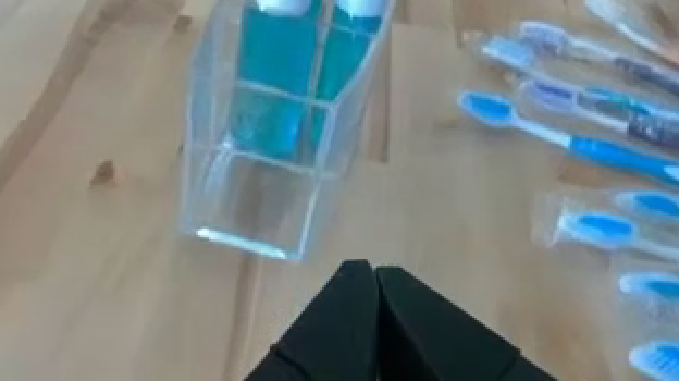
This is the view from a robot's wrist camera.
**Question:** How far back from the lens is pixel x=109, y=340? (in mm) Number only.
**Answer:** 272

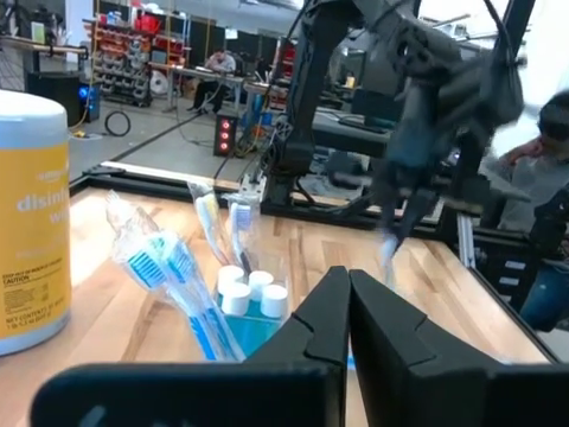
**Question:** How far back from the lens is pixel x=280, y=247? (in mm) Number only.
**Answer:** 588

